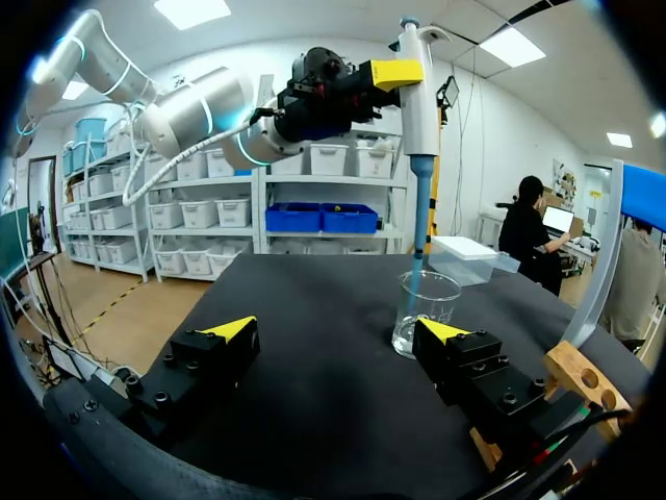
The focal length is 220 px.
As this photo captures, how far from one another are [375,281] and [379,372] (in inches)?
8.29

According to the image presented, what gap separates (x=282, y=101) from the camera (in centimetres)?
22.3

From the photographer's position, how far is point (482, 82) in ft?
5.956

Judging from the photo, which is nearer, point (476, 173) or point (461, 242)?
point (461, 242)

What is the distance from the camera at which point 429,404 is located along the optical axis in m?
0.144

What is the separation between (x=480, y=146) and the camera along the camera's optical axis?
2.086 m

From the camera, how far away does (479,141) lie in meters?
2.066

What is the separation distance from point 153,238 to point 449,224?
3.174 meters

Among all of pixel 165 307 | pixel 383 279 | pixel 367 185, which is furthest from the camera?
pixel 367 185

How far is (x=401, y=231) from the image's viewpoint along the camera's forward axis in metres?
1.797

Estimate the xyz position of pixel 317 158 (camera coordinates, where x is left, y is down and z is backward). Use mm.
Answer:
(145, -626, -1537)

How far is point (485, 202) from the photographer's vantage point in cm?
229.4

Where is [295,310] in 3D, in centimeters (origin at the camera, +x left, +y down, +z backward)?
(5.9, 9.4, -29.4)

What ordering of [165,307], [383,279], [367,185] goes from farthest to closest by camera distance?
[367,185] → [165,307] → [383,279]

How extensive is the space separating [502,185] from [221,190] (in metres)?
3.387

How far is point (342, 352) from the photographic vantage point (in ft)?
0.716

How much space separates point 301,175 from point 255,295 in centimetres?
136.2

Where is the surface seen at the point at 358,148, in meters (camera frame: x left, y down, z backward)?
(-0.154, -0.698, -1.502)

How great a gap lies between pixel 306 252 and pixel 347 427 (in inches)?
71.90

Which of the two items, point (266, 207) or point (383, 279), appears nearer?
point (383, 279)

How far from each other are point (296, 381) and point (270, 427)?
5.7 cm

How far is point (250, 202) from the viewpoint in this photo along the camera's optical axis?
65.99 inches

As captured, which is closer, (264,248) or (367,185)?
(264,248)
